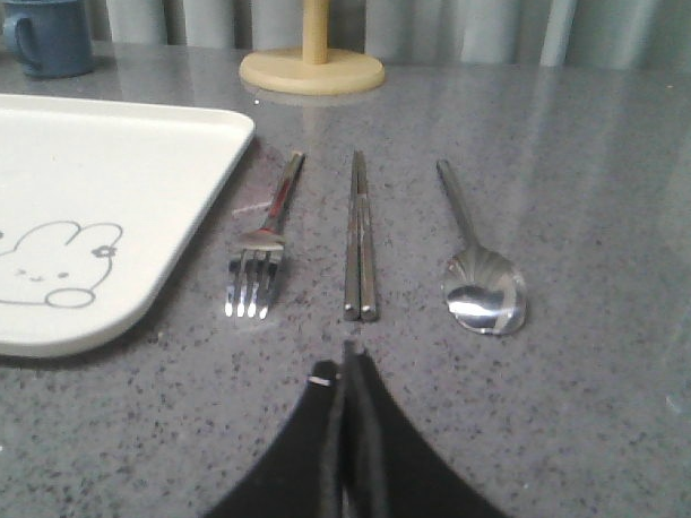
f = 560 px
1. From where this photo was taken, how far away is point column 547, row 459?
Roughly 0.181 meters.
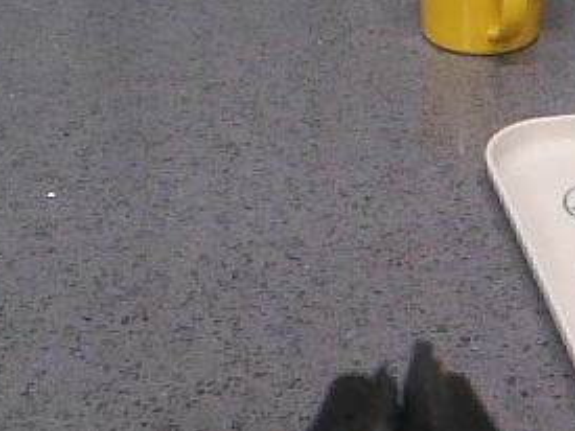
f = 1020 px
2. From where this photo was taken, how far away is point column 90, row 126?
Roughly 0.521 meters.
